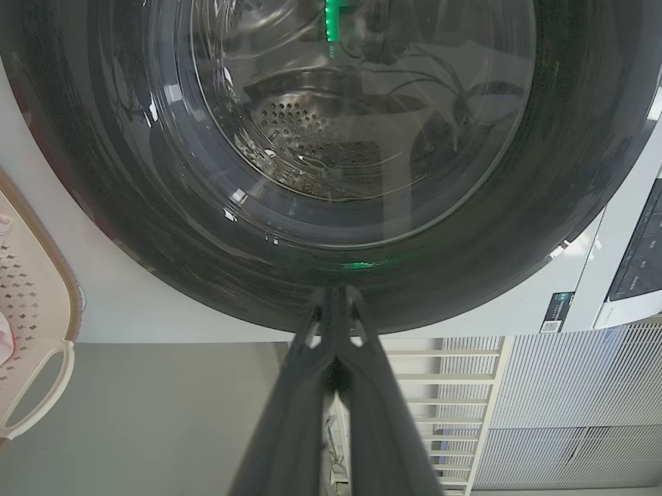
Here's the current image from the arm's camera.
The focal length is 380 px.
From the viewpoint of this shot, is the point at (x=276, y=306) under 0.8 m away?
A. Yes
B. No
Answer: A.
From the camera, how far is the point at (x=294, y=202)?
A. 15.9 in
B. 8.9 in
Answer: A.
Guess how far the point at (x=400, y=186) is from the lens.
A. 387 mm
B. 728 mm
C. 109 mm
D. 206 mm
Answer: A.
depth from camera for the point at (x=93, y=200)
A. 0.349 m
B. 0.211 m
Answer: A.
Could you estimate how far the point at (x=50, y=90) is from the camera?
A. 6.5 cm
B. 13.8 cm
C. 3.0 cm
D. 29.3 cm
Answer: D.
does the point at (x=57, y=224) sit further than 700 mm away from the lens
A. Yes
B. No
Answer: B.
